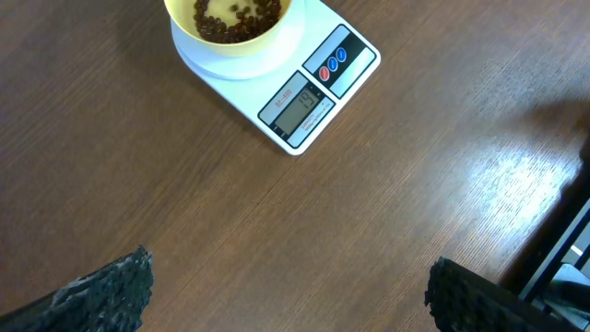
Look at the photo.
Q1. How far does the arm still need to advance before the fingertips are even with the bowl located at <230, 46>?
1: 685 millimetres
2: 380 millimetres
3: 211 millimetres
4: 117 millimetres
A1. 3: 211 millimetres

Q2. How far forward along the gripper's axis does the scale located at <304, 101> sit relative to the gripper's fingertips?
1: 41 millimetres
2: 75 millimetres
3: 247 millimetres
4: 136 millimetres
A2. 3: 247 millimetres

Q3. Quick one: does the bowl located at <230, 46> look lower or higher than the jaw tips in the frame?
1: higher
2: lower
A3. 1: higher

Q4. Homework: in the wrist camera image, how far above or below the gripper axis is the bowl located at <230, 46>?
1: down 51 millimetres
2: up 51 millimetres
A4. 2: up 51 millimetres

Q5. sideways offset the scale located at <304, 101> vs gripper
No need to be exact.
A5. Right 10 millimetres

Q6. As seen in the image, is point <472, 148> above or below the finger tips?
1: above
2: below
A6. 1: above

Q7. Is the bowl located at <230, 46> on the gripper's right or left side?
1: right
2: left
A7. 2: left

